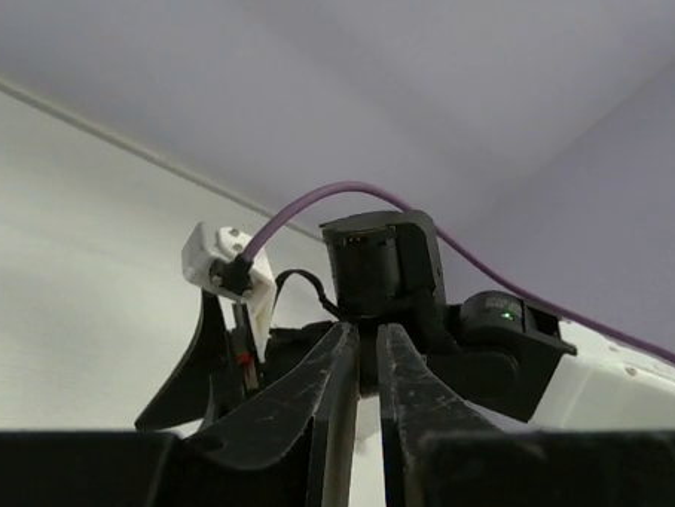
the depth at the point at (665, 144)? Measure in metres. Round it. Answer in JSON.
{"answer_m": 0.88}

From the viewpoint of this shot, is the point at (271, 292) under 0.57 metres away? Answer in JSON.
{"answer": true}

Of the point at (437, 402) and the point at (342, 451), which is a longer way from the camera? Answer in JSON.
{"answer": "point at (342, 451)"}

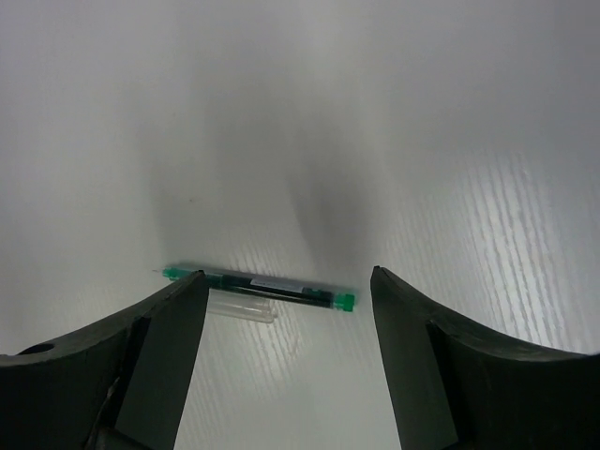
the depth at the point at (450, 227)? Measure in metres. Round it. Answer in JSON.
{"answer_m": 0.19}

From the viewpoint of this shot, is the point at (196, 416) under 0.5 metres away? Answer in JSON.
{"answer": true}

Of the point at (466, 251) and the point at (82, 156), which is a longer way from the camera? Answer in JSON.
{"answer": "point at (82, 156)"}

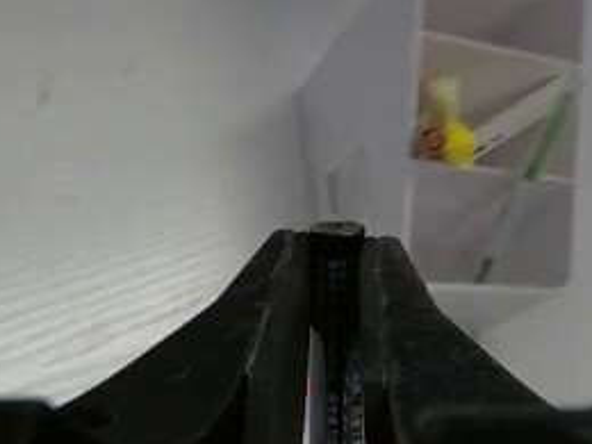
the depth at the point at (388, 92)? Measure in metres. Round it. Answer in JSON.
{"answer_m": 0.38}

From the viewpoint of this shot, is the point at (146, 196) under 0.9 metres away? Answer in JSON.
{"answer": true}

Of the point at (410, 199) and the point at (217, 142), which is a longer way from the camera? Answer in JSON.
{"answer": "point at (217, 142)"}

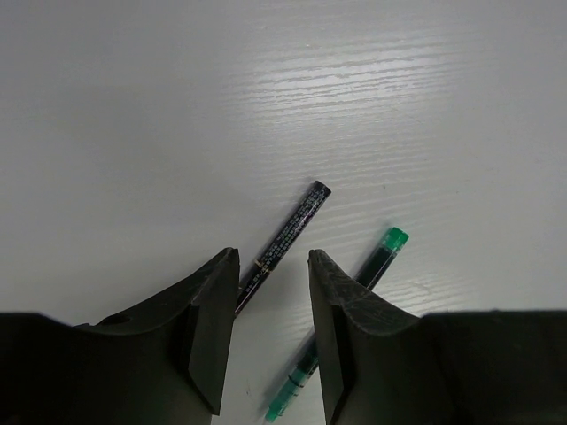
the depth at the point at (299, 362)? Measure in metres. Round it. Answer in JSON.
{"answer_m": 0.17}

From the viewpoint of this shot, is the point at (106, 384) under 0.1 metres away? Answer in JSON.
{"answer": true}

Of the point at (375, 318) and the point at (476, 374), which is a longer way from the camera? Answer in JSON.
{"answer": "point at (375, 318)"}

